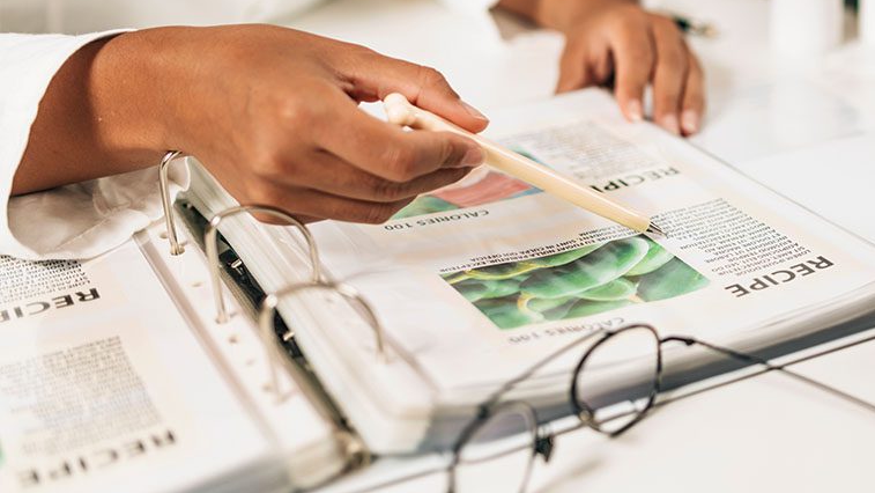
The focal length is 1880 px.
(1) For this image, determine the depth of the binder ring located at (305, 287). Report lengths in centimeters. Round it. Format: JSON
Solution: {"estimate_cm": 71}
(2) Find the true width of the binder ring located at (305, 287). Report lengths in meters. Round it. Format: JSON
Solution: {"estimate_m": 0.04}
